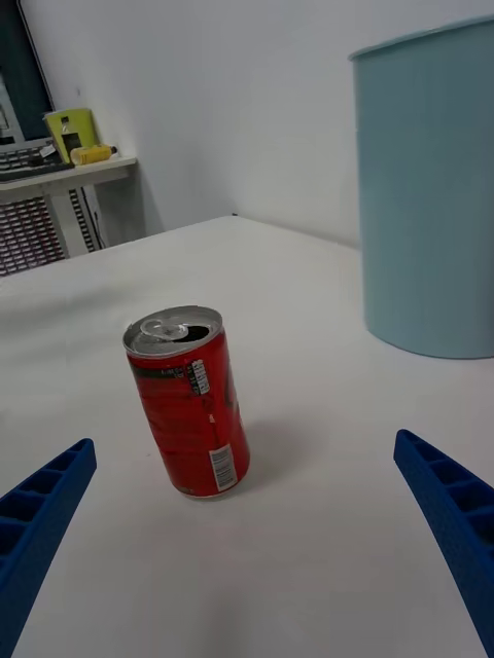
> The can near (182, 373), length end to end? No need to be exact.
109 millimeters.
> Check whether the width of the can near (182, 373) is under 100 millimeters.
Yes.
